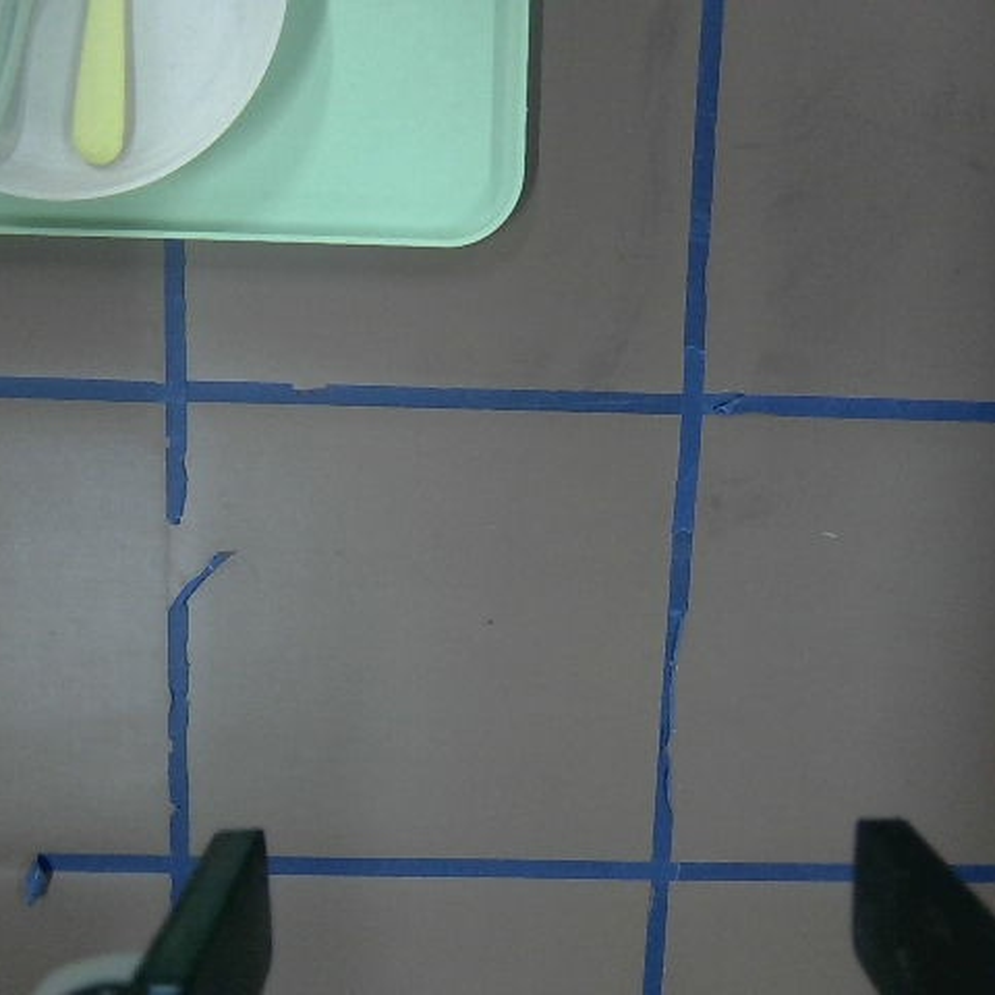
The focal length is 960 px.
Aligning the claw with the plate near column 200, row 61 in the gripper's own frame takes 140mm left and 224mm up.
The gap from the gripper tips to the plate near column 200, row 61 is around 392mm.
